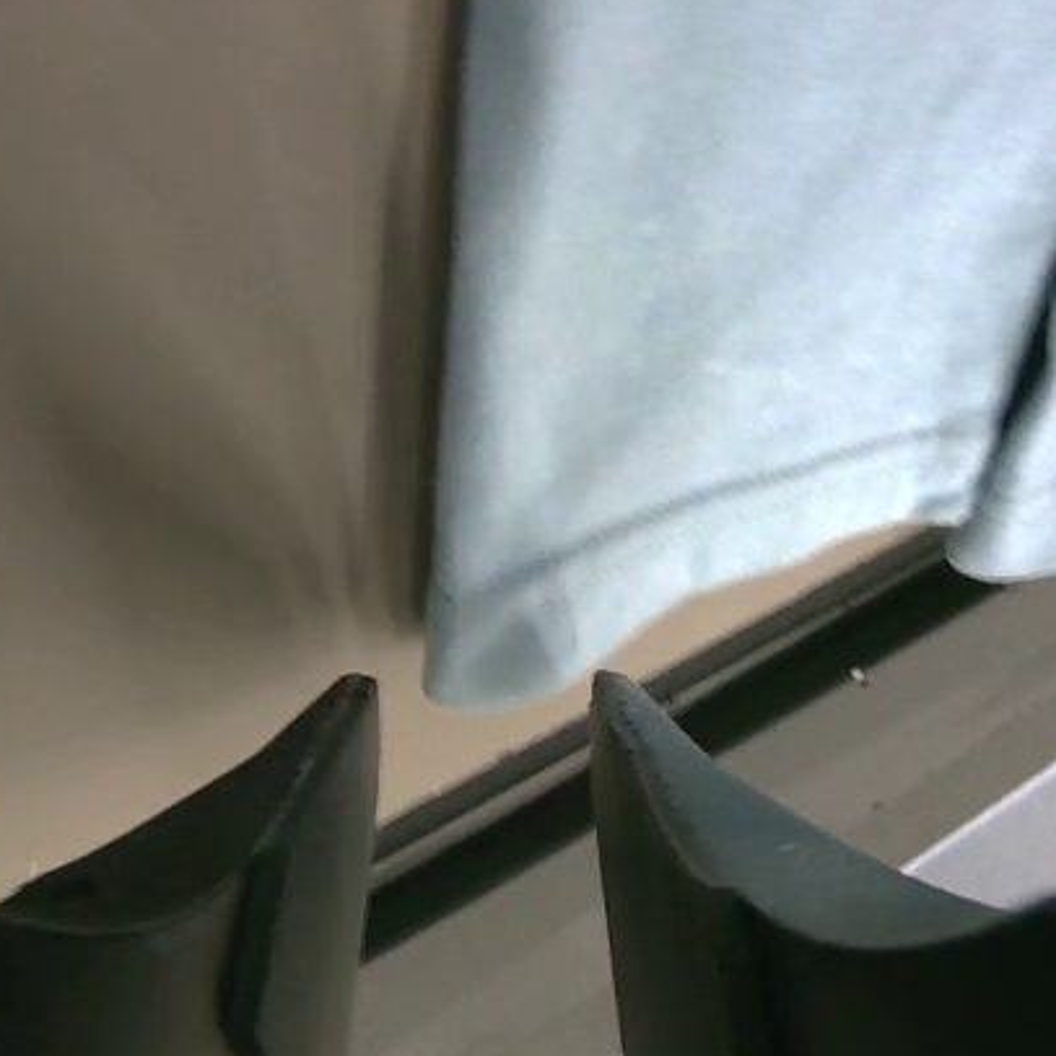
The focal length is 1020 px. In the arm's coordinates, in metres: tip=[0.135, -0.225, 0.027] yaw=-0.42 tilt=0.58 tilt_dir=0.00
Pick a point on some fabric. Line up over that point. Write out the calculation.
Fabric: at (787, 195)
Going straight down, the gripper lands at: (467, 680)
Gap right in the image: about 0.057 m
Gap up in the image: about 0.061 m
Image right, in the arm's axes = (cos(yaw), sin(yaw)) = (cos(-0.42), sin(-0.42)) = (0.913, -0.408)
Image up, in the arm's axes = (-sin(yaw), cos(yaw)) = (0.408, 0.913)
Move = gap right * image right + gap up * image up = 0.057 * (0.913, -0.408) + 0.061 * (0.408, 0.913) = (0.077, 0.032) m
Goal = tip + move = (0.135, -0.225) + (0.077, 0.032) = (0.212, -0.193) m
Length of the move = sqrt(0.077^2 + 0.032^2) = 0.083 m
Lined up already (within 0.02 m)? 0.083 >= 0.02, so no
